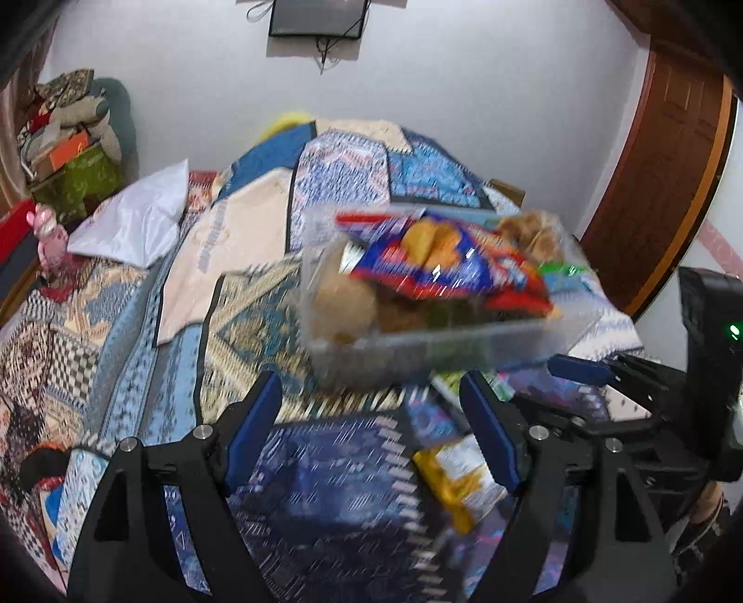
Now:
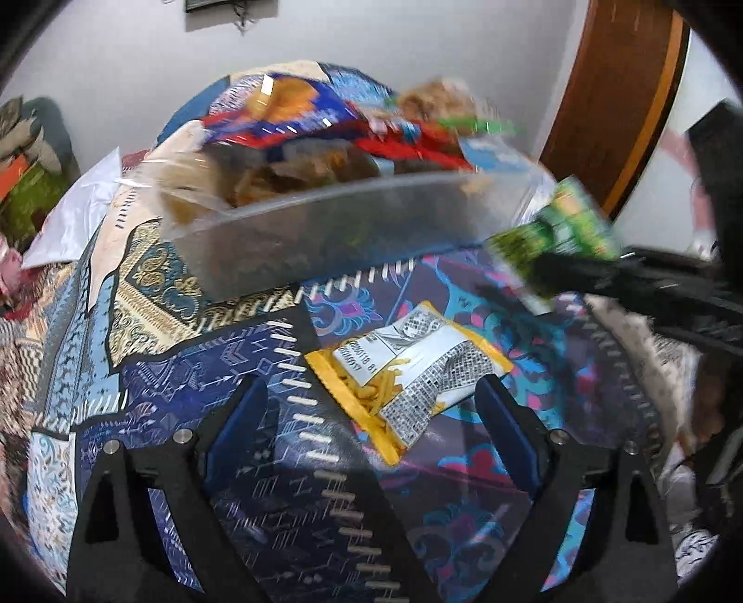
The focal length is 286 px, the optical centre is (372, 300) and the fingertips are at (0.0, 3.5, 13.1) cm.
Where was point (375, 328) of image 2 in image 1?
[465, 436]
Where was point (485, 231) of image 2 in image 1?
[547, 353]
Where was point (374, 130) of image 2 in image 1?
[496, 284]
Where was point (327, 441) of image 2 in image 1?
[420, 517]
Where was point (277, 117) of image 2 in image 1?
[431, 263]
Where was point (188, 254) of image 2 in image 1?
[324, 358]
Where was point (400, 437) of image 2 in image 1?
[473, 516]
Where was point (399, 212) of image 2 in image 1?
[493, 345]
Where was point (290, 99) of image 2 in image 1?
[440, 245]
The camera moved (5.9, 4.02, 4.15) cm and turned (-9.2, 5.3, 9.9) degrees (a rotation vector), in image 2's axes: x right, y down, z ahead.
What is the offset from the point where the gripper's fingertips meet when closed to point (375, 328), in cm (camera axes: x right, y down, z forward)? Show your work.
In image 1: (465, 436)
Lens distortion: too large to triangulate
Depth: about 16.4 cm
Right of the camera = (x - centre x) * depth / focal length = (375 - 372) * 16.4 / 286 = 0.2 cm
Down from the camera = (y - centre y) * depth / focal length = (328 - 300) * 16.4 / 286 = 1.6 cm
From the fingertips = (right, down, depth) - fingertips = (0.2, 1.6, 16.4) - (0.0, 3.5, 13.1) = (0.2, -1.9, 3.3) cm
Would the fingertips close on that exact spot? no
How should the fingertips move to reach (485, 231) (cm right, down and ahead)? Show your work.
In image 1: (547, 353)
Lens distortion: too large to triangulate
Depth: about 21.6 cm
Right of the camera: about 9.3 cm
Down from the camera: about -5.6 cm
From the fingertips = (right, down, depth) - fingertips = (9.3, -5.6, 21.6) - (0.0, 3.5, 13.1) = (9.3, -9.1, 8.5) cm
Would the fingertips close on that exact spot? no
